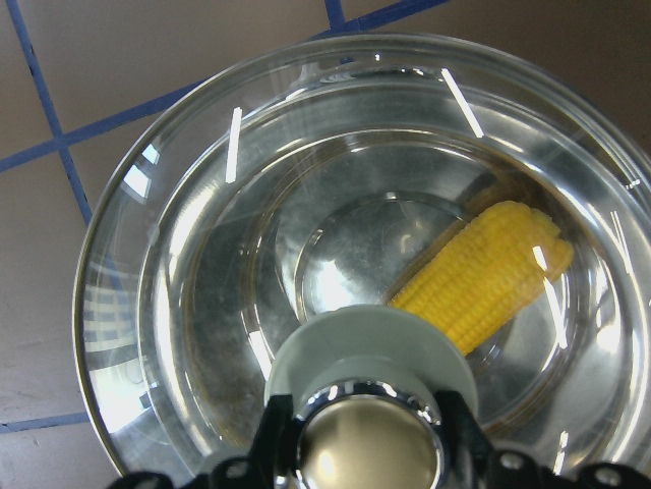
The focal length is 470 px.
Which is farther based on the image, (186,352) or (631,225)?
(186,352)

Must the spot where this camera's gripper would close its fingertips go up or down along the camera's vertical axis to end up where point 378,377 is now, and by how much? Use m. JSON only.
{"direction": "up", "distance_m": 0.020}

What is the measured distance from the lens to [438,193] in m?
0.262

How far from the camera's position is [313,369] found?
155 mm

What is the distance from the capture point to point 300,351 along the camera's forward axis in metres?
0.159

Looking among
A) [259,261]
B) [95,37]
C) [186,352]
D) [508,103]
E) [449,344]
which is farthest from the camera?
[95,37]

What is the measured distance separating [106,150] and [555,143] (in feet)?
1.076

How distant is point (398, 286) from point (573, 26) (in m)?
0.184

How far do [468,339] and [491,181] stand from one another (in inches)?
3.13

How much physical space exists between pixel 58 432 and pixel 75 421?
2.8 cm

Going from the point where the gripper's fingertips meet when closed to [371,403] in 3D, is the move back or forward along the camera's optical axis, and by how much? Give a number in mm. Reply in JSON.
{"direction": "back", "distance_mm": 29}

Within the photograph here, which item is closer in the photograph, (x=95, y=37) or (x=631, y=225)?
(x=631, y=225)

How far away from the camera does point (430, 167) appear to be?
0.250m

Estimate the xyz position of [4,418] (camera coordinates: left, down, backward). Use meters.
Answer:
(0.329, 0.177, -0.468)

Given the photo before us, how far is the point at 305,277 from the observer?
11.36 inches

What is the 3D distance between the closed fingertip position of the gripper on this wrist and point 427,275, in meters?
0.102

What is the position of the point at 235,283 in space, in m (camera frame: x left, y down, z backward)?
(0.053, 0.023, -0.259)

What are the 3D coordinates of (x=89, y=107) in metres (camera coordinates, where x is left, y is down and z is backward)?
(0.190, -0.105, -0.367)

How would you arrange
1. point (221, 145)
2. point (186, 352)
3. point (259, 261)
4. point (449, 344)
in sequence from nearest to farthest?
point (449, 344) → point (221, 145) → point (186, 352) → point (259, 261)

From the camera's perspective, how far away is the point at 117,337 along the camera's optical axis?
0.717 ft

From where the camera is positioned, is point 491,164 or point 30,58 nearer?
point 491,164

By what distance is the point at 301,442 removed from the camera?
13.3 cm

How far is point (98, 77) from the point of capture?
1.181 ft

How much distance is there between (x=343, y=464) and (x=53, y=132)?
372mm

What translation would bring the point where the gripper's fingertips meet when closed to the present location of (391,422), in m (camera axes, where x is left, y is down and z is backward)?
(-0.006, -0.010, 0.029)

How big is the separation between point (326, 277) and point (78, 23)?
10.75 inches

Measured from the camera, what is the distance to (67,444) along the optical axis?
45.4cm
